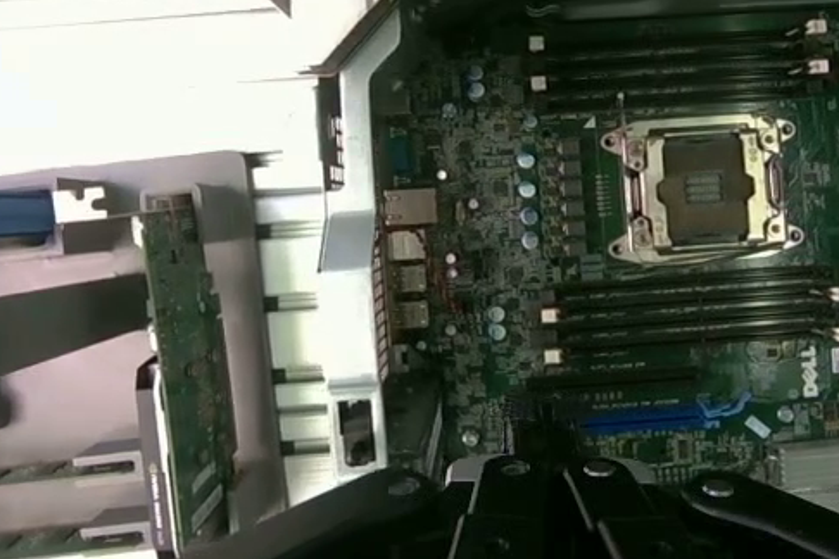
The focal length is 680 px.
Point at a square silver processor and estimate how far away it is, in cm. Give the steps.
Location: (703, 175)
Opposite edges: (626, 195), (781, 183)
Size in pixels = √((781 − 626)² + (195 − 183)²) = 155 px
True size ≈ 8.1 cm
Depth = focal length × true size / size in pixels = 680 × 8.1 / 155 = 35.5 cm
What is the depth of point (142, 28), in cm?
37.3
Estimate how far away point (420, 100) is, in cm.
35.5
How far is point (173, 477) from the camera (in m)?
0.289
